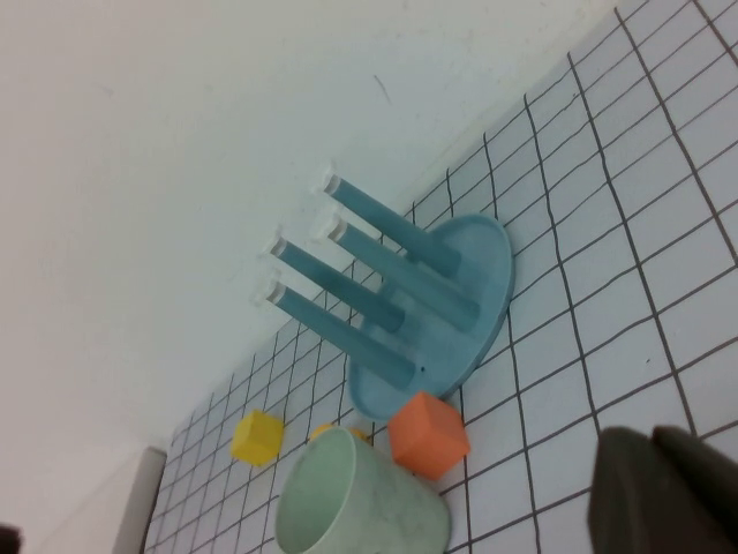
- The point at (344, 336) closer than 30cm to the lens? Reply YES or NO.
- NO
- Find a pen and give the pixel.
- Pen not visible
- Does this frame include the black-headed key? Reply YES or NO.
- NO
